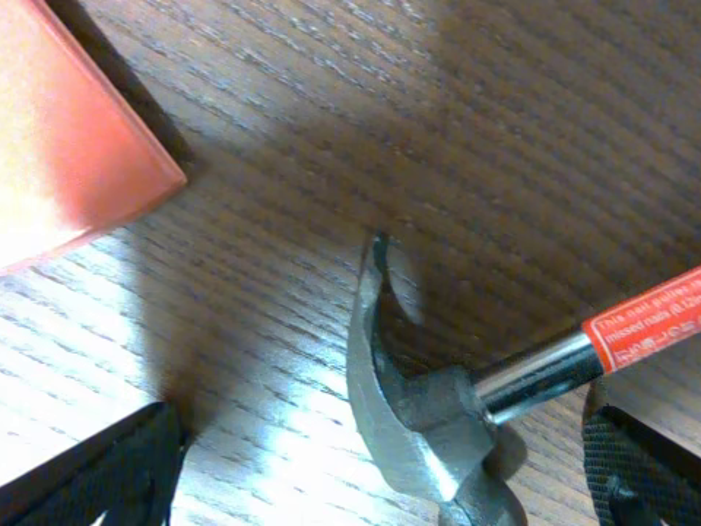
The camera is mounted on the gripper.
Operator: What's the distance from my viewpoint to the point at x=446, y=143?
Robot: 7.8 centimetres
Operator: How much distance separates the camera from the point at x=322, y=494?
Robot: 10.5 centimetres
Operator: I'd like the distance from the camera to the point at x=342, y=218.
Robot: 8.3 centimetres
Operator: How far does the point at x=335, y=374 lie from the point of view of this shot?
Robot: 9.4 centimetres
